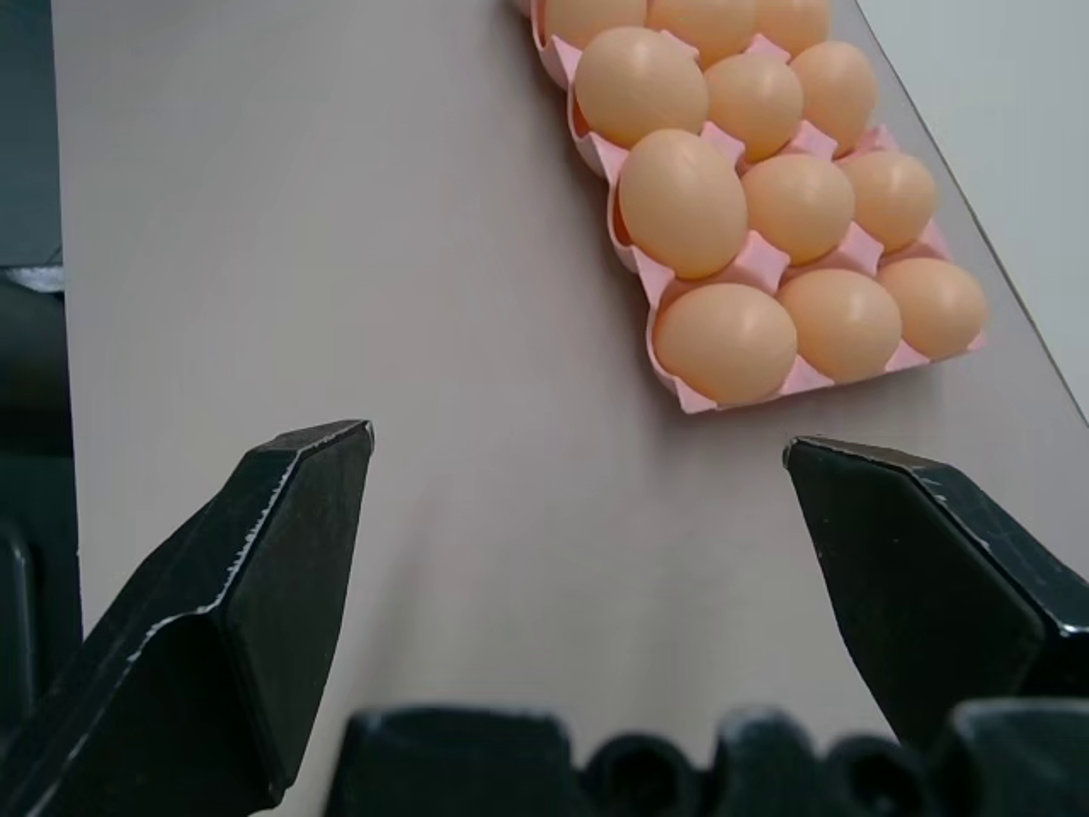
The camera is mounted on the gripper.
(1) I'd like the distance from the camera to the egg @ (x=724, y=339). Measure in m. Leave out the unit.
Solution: 0.206
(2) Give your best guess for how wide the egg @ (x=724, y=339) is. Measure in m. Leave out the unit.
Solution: 0.042
